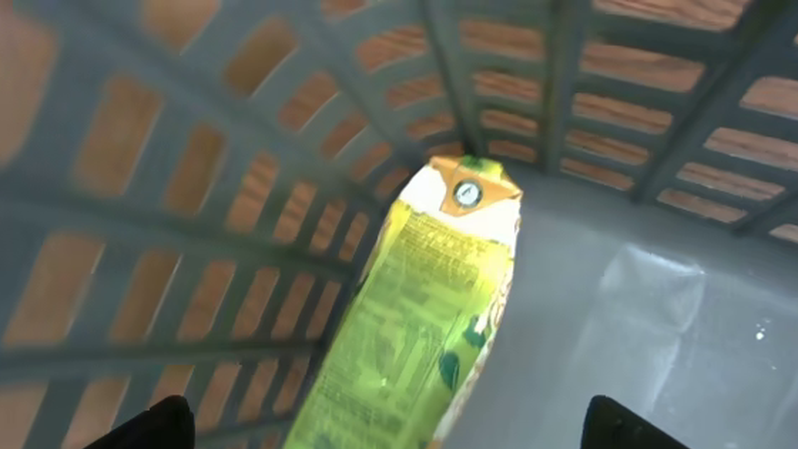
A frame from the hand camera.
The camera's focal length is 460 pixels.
Prompt: Under 0.11 m from my fingertips to the green packet? Reply YES or NO.
Response: YES

